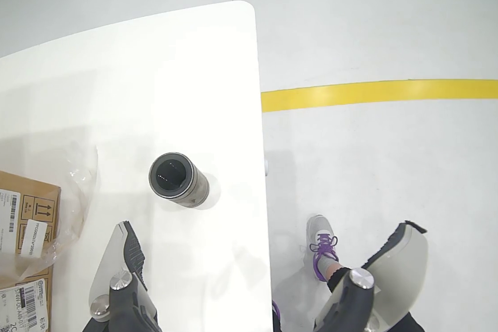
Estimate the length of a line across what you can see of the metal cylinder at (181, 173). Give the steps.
True size ~ 4.7 cm
Opposite edges: (171, 200), (188, 158)
Size in pixels = sqrt((188 - 171)**2 + (200 - 158)**2) = 45 px
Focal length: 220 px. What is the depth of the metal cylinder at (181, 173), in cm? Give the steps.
Distance = focal length * true size / size in pixels = 220 * 4.7 / 45 = 23.0 cm
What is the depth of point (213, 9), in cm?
36.1
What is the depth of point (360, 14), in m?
1.01
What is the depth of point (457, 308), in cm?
76.4
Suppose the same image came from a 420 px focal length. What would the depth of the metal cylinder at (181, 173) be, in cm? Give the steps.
Distance = focal length * true size / size in pixels = 420 * 4.7 / 45 = 43.9 cm
